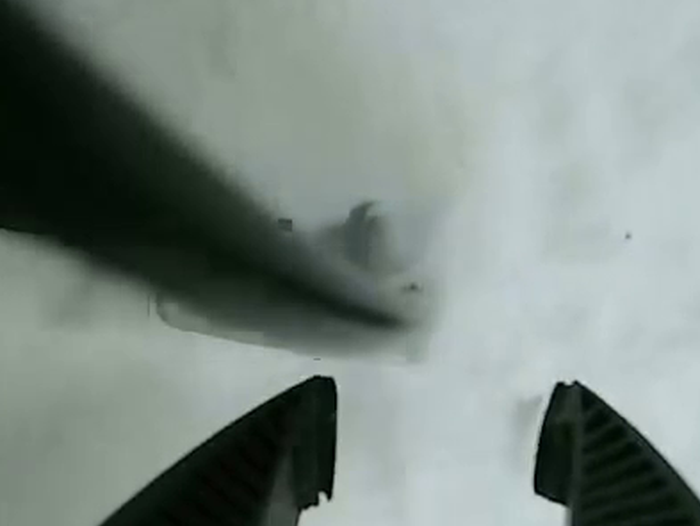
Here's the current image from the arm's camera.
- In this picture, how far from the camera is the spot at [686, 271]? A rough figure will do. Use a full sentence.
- The estimated depth of the spot at [686, 271] from the camera is 15 cm.
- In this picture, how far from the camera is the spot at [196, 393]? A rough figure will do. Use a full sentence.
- The estimated depth of the spot at [196, 393] from the camera is 16 cm.
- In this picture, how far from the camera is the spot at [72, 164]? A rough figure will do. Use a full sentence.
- The estimated depth of the spot at [72, 164] from the camera is 15 cm.
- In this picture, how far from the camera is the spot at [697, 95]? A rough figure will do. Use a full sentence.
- The estimated depth of the spot at [697, 95] from the camera is 15 cm.
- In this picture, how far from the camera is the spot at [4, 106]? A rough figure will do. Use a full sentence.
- The estimated depth of the spot at [4, 106] from the camera is 15 cm.
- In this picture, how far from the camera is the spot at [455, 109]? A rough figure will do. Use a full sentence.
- The estimated depth of the spot at [455, 109] from the camera is 15 cm.
